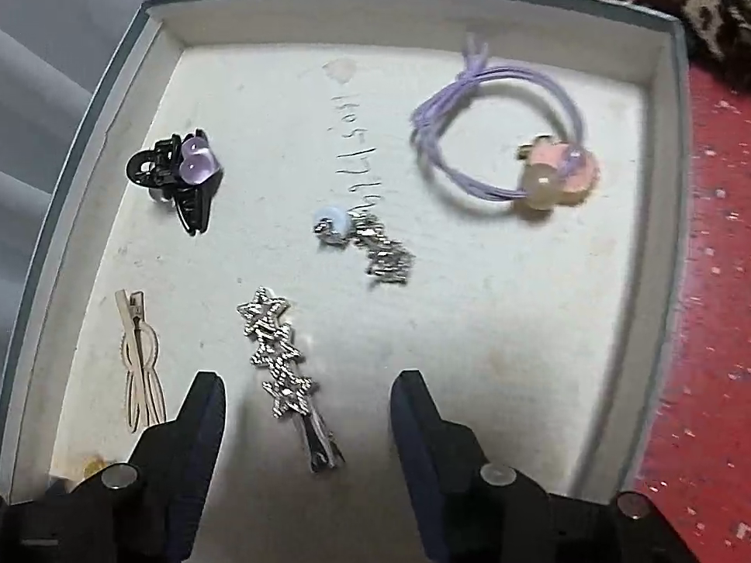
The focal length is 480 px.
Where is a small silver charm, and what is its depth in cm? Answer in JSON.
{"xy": [337, 228], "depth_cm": 15.4}
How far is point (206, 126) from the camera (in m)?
0.192
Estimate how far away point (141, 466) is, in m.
0.084
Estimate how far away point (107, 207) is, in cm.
19.9
